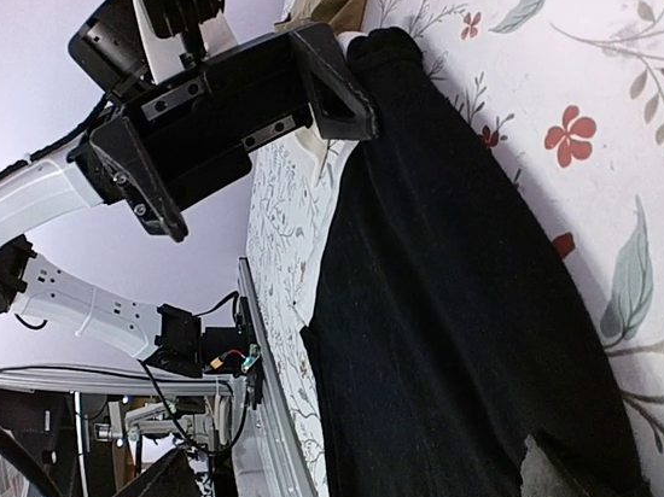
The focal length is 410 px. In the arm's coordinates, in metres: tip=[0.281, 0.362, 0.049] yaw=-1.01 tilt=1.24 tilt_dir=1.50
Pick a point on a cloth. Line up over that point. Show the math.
Cloth: pixel (450, 339)
Where the gripper would land: (488, 444)
Gap right in the picture ≈ -0.019 m
Gap up in the picture ≈ 0.031 m
Picture right, in the arm's axes = (cos(yaw), sin(yaw)) = (cos(-1.01), sin(-1.01)) = (0.532, -0.847)
Picture up, in the arm's axes = (-sin(yaw), cos(yaw)) = (0.847, 0.532)
Move = gap right × picture right + gap up × picture up = -0.019 × (0.532, -0.847) + 0.031 × (0.847, 0.532) = (0.016, 0.033) m
Target = tip + move = (0.281, 0.362) + (0.016, 0.033) = (0.297, 0.395) m
Length of the move = √(0.016² + 0.033²) = 0.037 m
Lined up before moving (within 0.02 m)? 0.037 ≥ 0.02, so no
